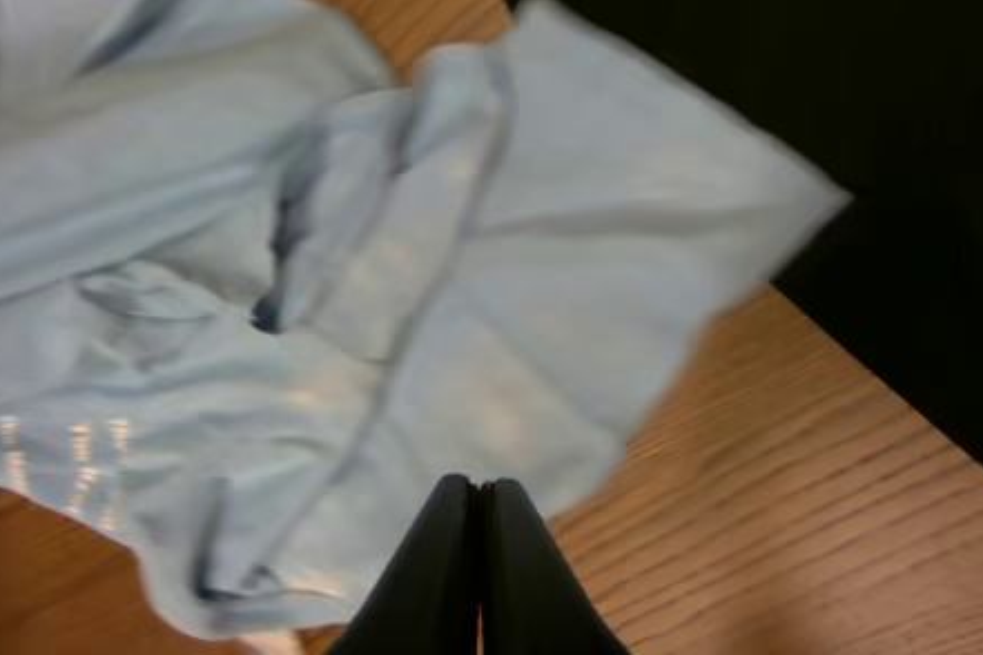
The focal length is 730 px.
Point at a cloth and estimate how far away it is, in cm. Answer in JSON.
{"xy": [203, 286], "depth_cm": 38.8}
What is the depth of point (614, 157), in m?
0.325
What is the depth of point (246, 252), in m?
0.382
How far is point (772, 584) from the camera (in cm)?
33.3
